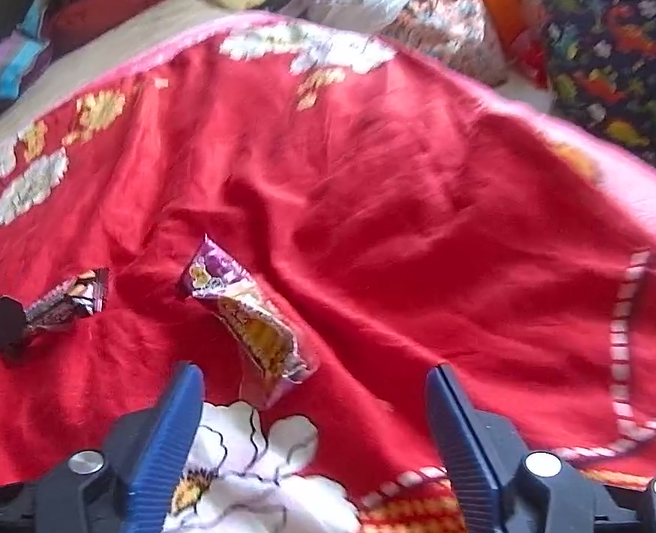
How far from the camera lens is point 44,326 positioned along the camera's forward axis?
0.201 meters

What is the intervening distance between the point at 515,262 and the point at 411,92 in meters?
0.154

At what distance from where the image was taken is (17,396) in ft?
0.633

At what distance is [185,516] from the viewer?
0.146 meters

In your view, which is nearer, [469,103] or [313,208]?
[313,208]

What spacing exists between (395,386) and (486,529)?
10.5cm

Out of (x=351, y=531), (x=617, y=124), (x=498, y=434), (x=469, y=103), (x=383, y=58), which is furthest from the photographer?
(x=617, y=124)

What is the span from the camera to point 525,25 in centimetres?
128.9

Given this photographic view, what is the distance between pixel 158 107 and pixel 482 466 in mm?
454

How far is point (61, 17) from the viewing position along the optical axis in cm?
106.3

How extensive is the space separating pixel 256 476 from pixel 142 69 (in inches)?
21.28

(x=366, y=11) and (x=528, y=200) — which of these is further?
(x=366, y=11)

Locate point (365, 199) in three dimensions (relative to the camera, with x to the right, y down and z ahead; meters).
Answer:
(0.020, -0.035, 0.238)

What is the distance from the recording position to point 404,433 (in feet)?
0.516

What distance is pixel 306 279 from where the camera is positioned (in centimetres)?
22.4

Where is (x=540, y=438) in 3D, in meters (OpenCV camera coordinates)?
(0.073, 0.060, 0.139)

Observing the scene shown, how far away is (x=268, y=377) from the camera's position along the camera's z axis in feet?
0.601

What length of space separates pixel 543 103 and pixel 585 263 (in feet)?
3.903

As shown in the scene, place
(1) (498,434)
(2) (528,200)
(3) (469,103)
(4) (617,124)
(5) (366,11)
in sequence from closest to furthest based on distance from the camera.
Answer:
1. (1) (498,434)
2. (2) (528,200)
3. (3) (469,103)
4. (4) (617,124)
5. (5) (366,11)

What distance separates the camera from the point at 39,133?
17.64 inches

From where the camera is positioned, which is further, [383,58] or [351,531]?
[383,58]

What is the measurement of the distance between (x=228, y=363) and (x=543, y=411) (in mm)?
133

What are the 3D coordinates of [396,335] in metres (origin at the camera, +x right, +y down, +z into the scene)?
(0.027, 0.028, 0.182)
